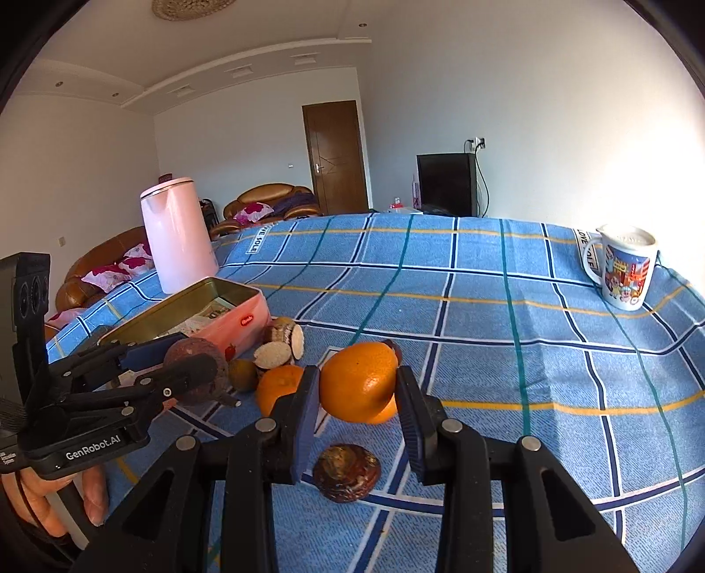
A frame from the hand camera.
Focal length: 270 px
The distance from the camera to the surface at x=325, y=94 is 3399 millimetres.
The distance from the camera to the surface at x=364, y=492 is 119 millimetres.
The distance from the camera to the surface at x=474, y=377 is 194 millimetres.
